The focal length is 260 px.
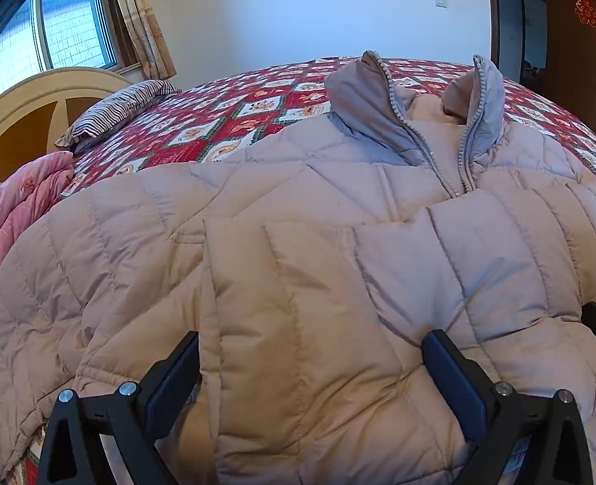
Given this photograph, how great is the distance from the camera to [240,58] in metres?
1.589

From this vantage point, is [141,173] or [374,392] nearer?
[374,392]

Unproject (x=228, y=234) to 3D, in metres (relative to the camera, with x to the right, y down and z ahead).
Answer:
(-0.028, -0.003, 0.103)

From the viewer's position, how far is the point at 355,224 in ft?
0.442

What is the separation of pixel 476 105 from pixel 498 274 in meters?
0.145

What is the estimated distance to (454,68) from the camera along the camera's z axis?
0.664 meters

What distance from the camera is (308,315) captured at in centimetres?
8.7

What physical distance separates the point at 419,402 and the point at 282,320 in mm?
57

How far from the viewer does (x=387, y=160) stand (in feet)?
0.605

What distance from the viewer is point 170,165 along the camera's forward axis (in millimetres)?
199

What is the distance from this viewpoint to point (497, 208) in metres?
0.119

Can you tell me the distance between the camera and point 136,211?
5.86 inches

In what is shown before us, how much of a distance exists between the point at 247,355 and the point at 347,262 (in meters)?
0.056

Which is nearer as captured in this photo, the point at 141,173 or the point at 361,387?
the point at 361,387

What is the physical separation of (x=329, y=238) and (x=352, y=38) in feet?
6.622

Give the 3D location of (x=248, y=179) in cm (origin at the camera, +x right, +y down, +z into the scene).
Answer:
(-3.5, -4.4, 17.7)

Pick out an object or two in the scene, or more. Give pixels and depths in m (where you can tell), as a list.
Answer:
- striped pillow (118, 107): 0.802 m
- brown door (581, 52)
- pale pink quilted puffer jacket (311, 187): 0.165 m
- red patterned quilt (244, 111): 0.428 m
- cream headboard (25, 107)
- pink blanket (13, 217)

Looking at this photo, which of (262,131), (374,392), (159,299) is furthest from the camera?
(262,131)
